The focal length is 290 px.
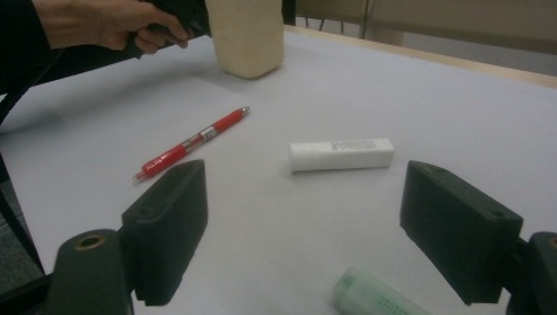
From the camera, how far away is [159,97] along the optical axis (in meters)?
0.39

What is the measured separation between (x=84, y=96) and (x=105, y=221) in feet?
0.87

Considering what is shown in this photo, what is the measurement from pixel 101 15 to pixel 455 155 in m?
0.40

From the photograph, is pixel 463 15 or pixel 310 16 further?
pixel 310 16

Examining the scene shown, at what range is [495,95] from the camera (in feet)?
1.12

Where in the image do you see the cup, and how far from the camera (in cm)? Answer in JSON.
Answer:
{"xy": [246, 36], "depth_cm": 37.3}

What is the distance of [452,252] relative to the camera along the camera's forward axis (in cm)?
7.8

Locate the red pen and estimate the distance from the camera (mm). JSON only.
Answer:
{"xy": [192, 142], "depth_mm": 287}

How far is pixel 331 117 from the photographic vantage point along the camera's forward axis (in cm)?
32.3

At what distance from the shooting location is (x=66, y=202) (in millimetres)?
243

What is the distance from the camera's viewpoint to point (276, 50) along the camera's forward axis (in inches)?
16.33

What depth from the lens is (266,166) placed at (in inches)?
10.43

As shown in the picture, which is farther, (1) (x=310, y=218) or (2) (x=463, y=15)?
(2) (x=463, y=15)

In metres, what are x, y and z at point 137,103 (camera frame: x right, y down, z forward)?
(-0.187, -0.072, 0.378)

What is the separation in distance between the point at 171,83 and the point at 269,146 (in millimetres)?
223

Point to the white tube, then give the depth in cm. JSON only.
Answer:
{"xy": [342, 154], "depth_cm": 24.2}

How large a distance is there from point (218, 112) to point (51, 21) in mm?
195

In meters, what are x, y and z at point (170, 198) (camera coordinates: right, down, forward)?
(-0.027, 0.010, 0.070)

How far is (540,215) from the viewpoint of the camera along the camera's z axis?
204 millimetres

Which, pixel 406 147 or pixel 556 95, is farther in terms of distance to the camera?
pixel 556 95
